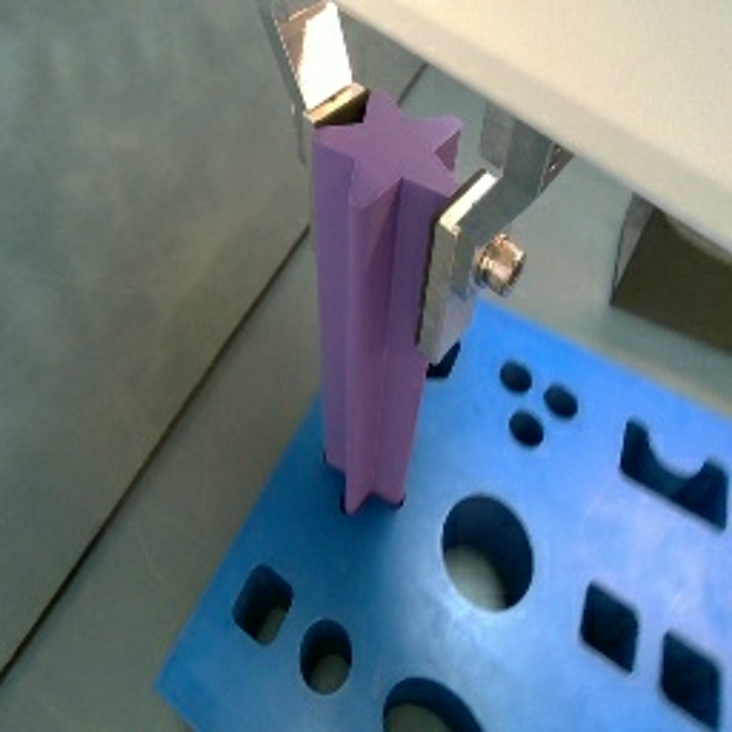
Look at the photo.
Operator: So how far away from us is the spot at <387, 670> in this picture? Measure in cm.
Robot: 18.7 cm
Operator: What's the z-distance of the spot at <253, 456> from the camera? Measure in cm.
Robot: 29.2 cm
Operator: Find out if the blue block seen at <544, 679> is farther than 27 cm from the camera
Return a boolean.
Robot: false
